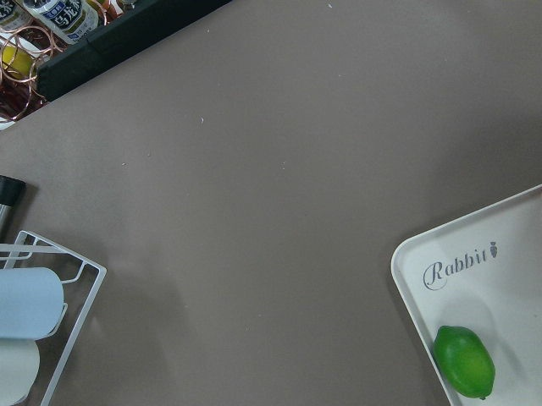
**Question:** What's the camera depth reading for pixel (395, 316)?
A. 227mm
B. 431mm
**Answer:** B

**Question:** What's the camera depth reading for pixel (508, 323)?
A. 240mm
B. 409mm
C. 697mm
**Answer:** B

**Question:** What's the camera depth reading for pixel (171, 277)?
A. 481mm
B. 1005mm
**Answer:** A

